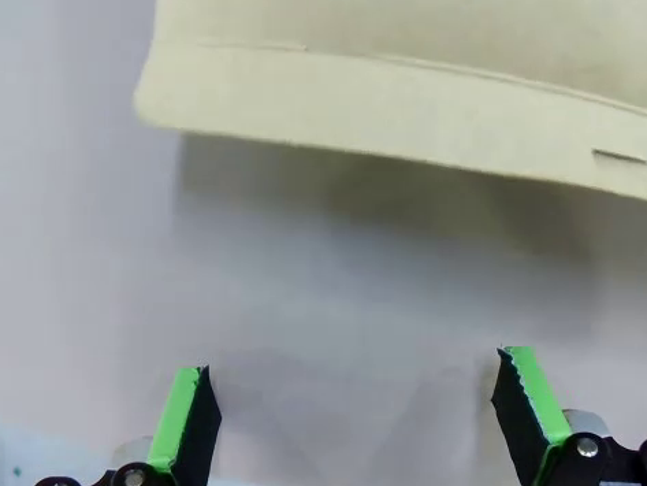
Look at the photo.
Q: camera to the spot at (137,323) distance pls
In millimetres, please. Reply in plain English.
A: From the look of it, the spot at (137,323) is 149 mm from the camera.
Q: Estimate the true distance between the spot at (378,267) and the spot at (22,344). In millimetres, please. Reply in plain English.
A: distance from the spot at (378,267) to the spot at (22,344) is roughly 124 mm
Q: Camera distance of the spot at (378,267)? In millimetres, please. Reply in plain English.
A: From the lens, the spot at (378,267) is about 153 mm away.
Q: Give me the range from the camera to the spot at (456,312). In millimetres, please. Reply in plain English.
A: Along the camera's viewing axis, the spot at (456,312) is 152 mm out.
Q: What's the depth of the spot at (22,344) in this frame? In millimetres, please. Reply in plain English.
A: The camera sees the spot at (22,344) at a depth of 147 mm.
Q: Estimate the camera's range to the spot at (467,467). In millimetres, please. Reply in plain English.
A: From the look of it, the spot at (467,467) is 147 mm from the camera.
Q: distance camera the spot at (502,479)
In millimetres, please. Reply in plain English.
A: Seen from the camera, the spot at (502,479) lies at a depth of 147 mm.
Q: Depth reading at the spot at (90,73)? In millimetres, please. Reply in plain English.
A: The distance from the camera to the spot at (90,73) comes out to 158 mm.
